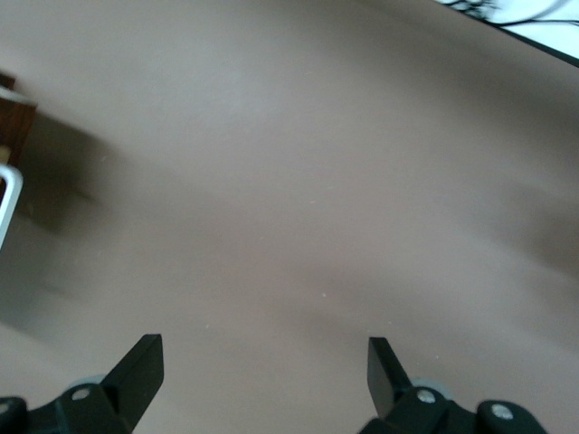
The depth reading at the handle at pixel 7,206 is 0.41 m.
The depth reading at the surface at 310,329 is 0.55 m.
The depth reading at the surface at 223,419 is 0.58 m.
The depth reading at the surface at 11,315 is 0.59 m.
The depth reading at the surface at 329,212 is 0.53 m.
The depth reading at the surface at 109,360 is 0.59 m.
